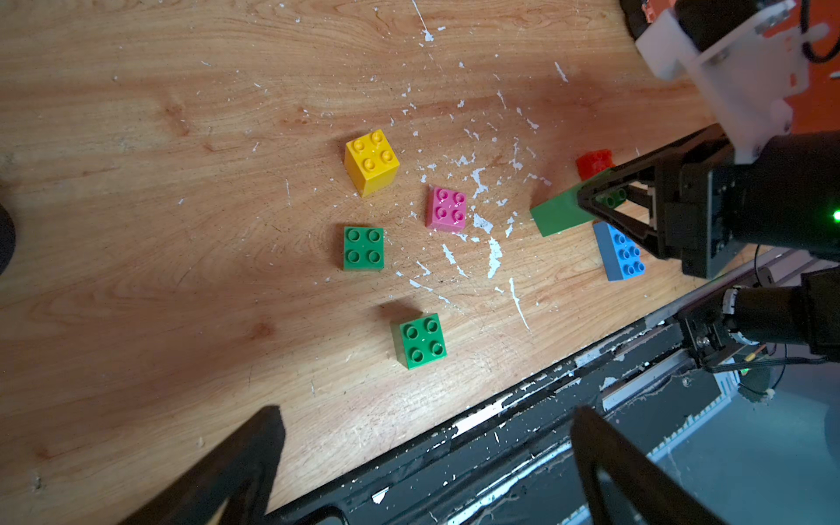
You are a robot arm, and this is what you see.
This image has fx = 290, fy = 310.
(1) Which horizontal and vertical shift centers the end effector on the yellow cube located at (371, 161)? I need it in centimeters.
Solution: 4.1 left, then 4.6 up
(2) Between the black rail and the pink cube located at (447, 209), which lies closer to the gripper fingers?
Solution: pink cube
(3) Quick check: fingertips to the yellow cube located at (371, 161), along the approach axis, how far? I need it in centimeters.
Solution: 17.0
